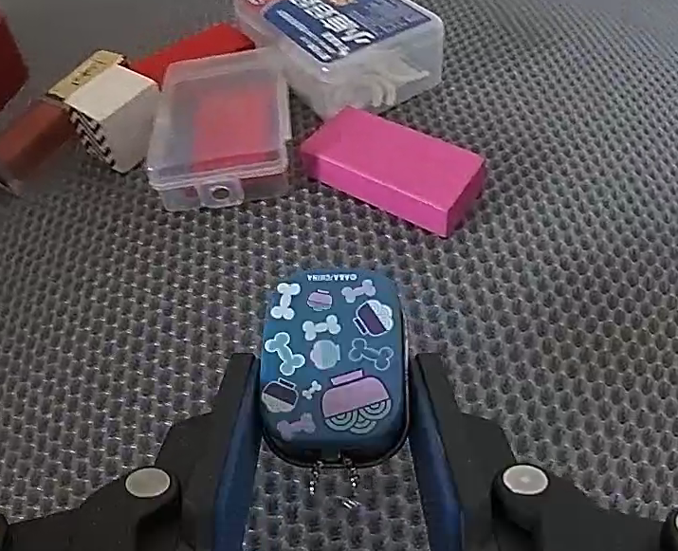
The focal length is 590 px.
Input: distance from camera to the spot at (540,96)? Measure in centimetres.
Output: Roughly 23.5 centimetres from the viewpoint.
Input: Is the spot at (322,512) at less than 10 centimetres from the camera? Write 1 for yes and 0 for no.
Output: 0
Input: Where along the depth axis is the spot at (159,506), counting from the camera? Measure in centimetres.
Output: Roughly 7.5 centimetres.
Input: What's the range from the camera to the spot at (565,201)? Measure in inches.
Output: Looks like 7.9 inches.
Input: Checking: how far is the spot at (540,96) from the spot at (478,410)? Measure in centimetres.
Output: approx 14.6 centimetres
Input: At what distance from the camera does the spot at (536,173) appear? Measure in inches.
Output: It's about 8.2 inches away.
